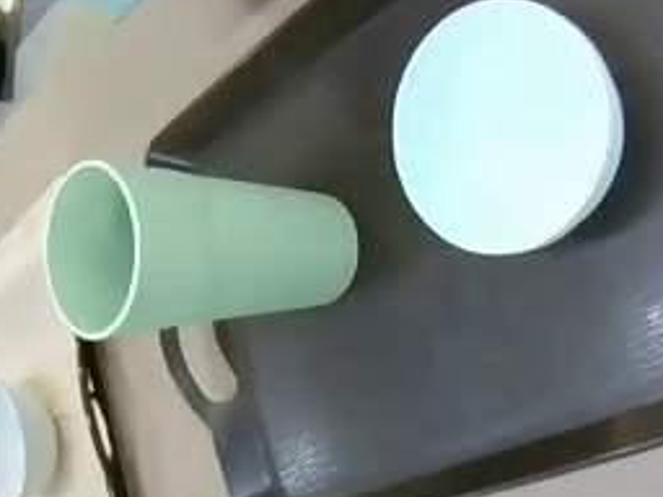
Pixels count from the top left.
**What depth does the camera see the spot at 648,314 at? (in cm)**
42.0 cm

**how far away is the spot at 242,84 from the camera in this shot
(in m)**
0.586 m

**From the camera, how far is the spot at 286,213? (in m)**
0.497 m

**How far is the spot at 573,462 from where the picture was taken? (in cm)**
42.0 cm

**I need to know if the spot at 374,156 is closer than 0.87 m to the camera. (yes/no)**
yes

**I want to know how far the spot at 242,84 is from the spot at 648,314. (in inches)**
11.5 in

